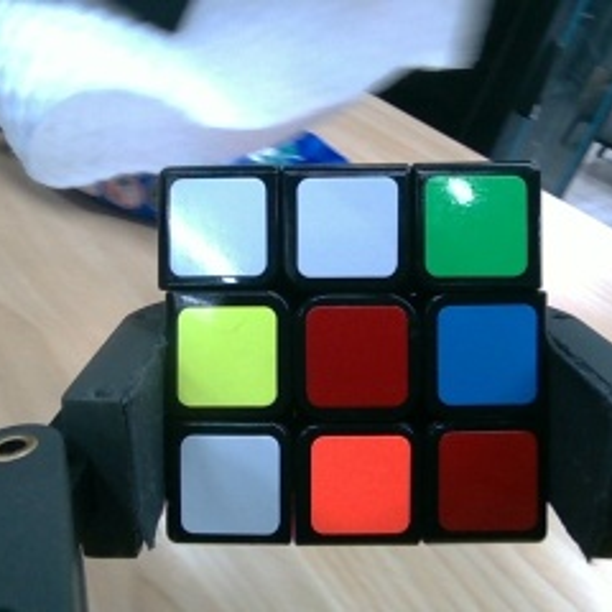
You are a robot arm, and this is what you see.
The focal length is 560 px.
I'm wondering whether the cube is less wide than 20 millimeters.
Nope
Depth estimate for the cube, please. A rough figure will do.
83 millimeters
